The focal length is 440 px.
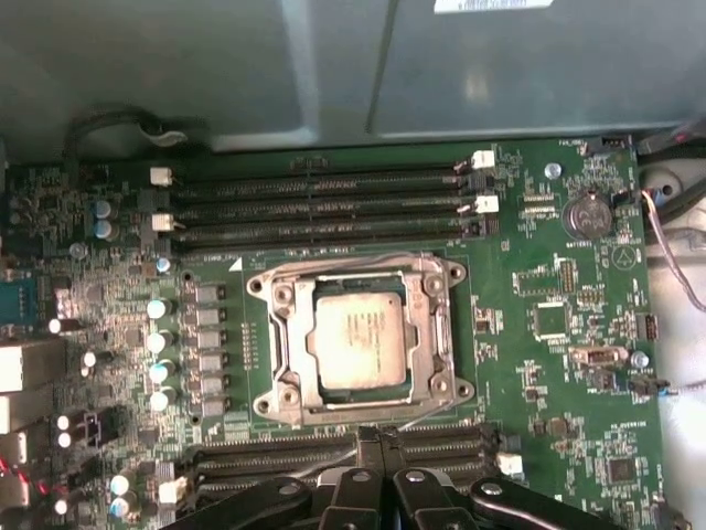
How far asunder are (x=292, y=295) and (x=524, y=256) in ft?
0.369

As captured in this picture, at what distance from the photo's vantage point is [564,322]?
210mm

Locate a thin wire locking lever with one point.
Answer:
(342,262)

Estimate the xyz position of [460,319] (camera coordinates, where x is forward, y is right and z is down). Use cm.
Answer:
(20.8, 5.1, 2.4)

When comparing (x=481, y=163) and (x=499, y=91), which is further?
(x=481, y=163)

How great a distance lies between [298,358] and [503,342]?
0.320 feet

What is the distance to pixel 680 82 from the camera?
0.166 metres

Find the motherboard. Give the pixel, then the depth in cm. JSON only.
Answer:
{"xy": [553, 364], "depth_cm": 20.9}

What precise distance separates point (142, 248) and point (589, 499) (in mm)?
244

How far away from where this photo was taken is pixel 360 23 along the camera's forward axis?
11.5 cm

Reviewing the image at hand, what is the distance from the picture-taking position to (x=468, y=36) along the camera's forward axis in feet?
0.407

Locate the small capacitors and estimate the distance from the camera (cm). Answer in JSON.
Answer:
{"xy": [157, 343], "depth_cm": 19.4}

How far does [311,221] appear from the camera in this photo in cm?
20.3

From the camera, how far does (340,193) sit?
0.670ft

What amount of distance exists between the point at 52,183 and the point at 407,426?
0.202 meters

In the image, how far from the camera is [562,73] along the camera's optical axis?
0.495ft

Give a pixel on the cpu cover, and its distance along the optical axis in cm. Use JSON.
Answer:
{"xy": [289, 359], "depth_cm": 19.8}

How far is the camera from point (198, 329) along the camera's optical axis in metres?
0.201

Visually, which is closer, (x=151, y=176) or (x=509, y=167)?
(x=151, y=176)

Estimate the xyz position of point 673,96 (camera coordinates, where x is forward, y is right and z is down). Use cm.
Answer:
(17.9, 13.3, -7.2)

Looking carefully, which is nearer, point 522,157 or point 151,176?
point 151,176
